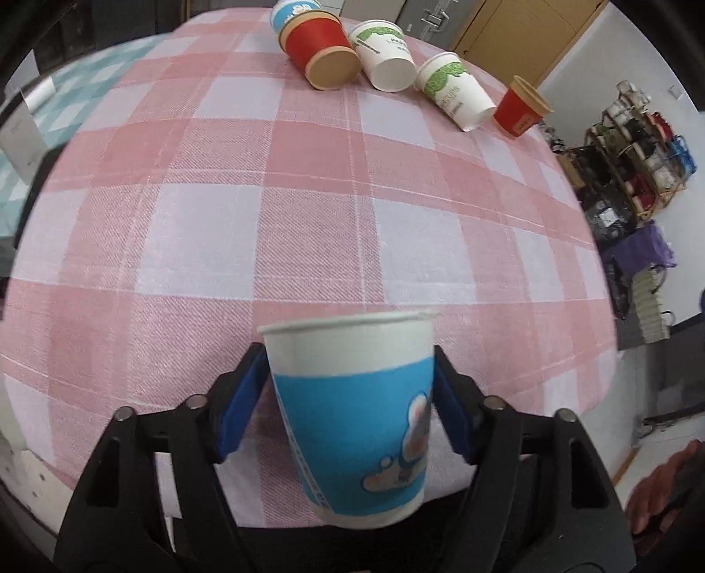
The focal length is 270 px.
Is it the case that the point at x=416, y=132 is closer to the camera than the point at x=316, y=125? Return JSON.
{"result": false}

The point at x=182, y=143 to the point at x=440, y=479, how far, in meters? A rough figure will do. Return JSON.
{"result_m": 0.34}

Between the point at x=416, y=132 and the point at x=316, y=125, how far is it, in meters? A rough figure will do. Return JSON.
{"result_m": 0.12}

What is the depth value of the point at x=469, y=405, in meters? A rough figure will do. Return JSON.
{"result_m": 0.08}

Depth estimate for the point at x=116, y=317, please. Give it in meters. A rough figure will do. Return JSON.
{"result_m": 0.13}

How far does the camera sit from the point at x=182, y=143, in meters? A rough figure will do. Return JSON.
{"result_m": 0.18}

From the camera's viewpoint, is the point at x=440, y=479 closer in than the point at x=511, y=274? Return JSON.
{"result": true}

